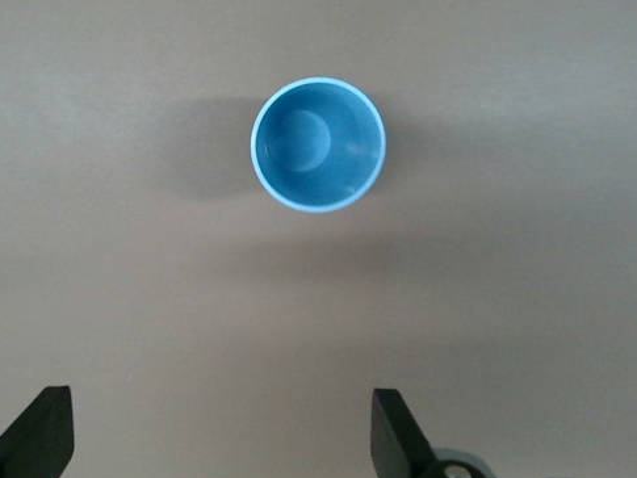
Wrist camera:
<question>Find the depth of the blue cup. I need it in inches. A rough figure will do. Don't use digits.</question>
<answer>Fifteen inches</answer>
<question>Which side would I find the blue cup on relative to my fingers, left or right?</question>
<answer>Right</answer>
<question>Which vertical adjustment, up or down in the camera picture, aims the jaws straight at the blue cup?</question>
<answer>Up</answer>
